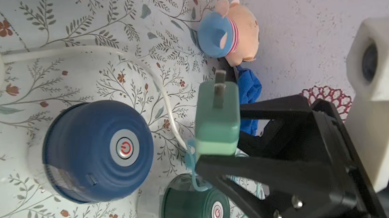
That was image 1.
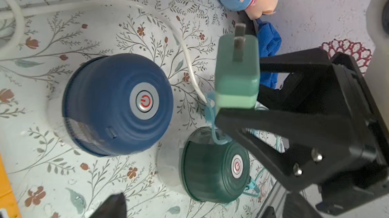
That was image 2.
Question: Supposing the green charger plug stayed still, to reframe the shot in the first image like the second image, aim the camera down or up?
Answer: Down

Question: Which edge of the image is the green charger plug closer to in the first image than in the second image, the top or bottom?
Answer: Bottom

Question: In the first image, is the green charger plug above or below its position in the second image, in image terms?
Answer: Below

